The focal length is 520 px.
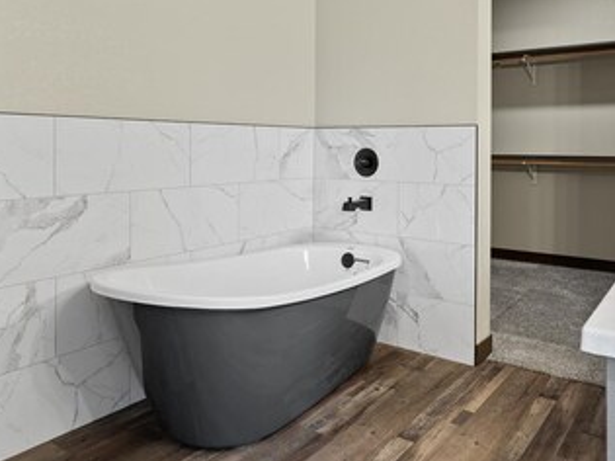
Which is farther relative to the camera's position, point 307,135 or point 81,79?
point 307,135

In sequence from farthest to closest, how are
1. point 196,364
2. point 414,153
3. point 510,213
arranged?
point 510,213, point 414,153, point 196,364

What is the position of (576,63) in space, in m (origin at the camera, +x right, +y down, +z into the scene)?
(2.17, -1.34, 3.81)

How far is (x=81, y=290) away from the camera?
209 centimetres

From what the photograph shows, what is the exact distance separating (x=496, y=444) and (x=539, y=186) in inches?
113

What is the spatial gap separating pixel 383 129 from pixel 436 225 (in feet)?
1.89

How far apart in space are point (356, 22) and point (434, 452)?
209 centimetres

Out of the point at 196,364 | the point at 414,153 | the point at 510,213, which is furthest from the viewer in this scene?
the point at 510,213

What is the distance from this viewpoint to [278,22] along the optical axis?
268cm

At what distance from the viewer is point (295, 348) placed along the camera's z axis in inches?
76.8

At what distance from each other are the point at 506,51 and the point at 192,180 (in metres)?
2.97

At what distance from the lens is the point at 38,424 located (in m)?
2.03

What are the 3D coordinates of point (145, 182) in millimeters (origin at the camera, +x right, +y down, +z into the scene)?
(-656, -213, 2227)

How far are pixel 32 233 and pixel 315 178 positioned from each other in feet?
4.92

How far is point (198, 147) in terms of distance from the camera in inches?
94.6

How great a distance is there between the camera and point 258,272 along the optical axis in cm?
256

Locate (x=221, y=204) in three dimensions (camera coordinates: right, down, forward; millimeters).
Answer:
(-394, -141, 2534)

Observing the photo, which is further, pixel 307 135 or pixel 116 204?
pixel 307 135

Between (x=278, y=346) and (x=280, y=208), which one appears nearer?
(x=278, y=346)

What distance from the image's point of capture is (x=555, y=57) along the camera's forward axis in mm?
3690

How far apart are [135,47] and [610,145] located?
11.3ft

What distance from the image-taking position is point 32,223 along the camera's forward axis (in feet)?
6.34

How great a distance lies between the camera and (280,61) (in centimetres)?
273
